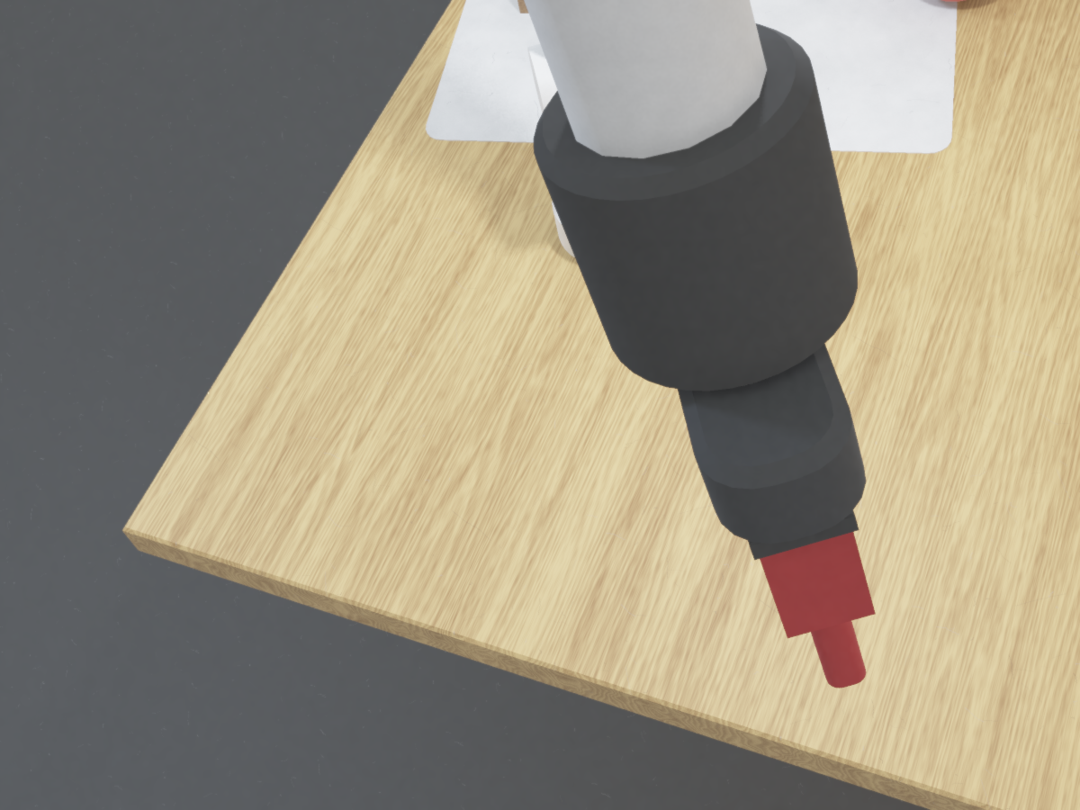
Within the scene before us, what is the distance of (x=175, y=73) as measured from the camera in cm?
226.0

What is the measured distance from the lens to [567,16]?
24.8 cm

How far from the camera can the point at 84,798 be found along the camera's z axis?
5.137ft

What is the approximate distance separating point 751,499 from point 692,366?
0.031 meters

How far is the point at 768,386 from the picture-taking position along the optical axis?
0.298 m

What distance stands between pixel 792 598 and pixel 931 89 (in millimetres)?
705

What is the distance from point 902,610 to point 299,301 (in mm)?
439

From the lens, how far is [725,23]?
0.833 ft

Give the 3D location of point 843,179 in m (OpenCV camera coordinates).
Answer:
(0.200, -0.148, 0.917)

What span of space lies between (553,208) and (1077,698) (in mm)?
429

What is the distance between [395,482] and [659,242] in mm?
582

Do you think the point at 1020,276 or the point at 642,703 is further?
the point at 1020,276

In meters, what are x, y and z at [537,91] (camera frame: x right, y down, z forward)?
(-0.001, -0.186, 0.824)

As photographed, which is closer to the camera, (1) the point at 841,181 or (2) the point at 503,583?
(2) the point at 503,583

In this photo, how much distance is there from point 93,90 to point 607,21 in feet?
7.212

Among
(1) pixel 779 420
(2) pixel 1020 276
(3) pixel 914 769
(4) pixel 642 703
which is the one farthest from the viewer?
(2) pixel 1020 276

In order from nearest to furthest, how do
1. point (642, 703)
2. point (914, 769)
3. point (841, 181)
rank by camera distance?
1. point (914, 769)
2. point (642, 703)
3. point (841, 181)

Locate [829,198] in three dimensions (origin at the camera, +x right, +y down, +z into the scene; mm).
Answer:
(59, -42, 282)

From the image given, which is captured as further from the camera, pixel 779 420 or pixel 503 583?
pixel 503 583

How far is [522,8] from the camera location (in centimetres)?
105.5

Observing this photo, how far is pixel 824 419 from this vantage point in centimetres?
28.6

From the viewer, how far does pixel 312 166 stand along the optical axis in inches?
82.20

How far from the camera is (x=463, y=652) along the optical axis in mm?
789
